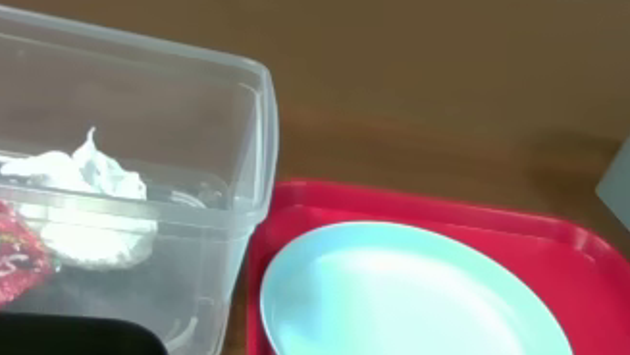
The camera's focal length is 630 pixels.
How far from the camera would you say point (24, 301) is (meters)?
It's 0.274 m away.
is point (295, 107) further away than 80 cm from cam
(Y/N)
N
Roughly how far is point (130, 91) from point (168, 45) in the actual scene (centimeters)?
It's about 3.9 cm.
